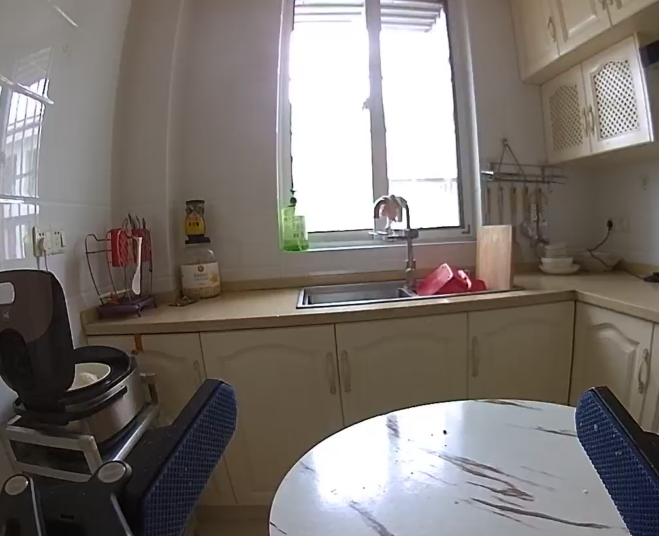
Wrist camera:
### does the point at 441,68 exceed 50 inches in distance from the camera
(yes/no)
Yes.

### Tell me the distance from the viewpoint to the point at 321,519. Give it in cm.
About 39.7 centimetres.

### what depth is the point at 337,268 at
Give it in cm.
About 166.3 centimetres.

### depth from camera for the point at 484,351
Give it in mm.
About 1201 millimetres.

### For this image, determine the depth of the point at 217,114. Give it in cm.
About 161.3 centimetres.

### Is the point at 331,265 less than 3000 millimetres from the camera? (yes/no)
Yes.

